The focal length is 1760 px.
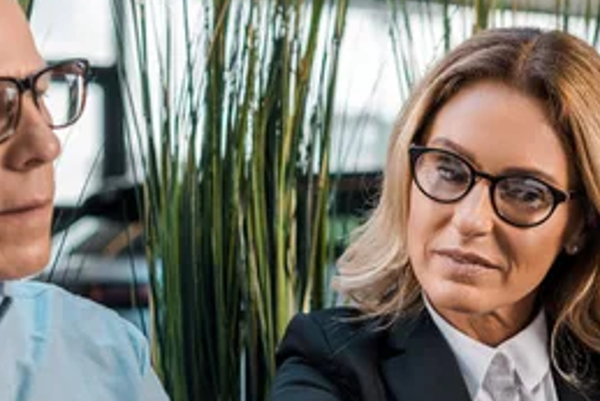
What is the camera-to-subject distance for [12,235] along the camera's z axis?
4.12 ft

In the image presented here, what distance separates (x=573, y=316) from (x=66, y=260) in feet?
1.83

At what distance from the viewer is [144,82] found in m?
1.97

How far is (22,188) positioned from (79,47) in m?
5.89

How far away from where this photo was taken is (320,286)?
209cm

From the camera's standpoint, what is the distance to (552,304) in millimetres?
1868

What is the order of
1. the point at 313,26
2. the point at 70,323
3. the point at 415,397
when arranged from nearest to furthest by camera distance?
the point at 70,323
the point at 415,397
the point at 313,26

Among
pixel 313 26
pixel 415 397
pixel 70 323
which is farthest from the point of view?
pixel 313 26

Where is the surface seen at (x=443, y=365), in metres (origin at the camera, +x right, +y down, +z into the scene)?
(0.14, 0.16, 1.72)

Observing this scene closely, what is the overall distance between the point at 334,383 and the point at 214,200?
1.07 feet

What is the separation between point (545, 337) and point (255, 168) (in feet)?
1.26

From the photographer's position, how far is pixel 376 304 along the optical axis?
1.80 meters

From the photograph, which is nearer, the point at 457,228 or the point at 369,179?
the point at 457,228

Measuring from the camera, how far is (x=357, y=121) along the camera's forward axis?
2294 mm

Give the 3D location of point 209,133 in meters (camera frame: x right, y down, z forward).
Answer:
(-0.10, -0.07, 1.97)

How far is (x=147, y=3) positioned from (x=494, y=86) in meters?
0.43

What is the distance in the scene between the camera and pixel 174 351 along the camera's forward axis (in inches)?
78.1

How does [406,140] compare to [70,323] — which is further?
[406,140]

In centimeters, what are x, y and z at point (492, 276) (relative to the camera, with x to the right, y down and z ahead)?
(19, 7, 173)

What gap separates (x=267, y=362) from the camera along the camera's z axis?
2015mm

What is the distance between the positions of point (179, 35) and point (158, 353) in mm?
363

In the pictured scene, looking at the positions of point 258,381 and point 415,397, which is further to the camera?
point 258,381

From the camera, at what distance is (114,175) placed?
19.8ft
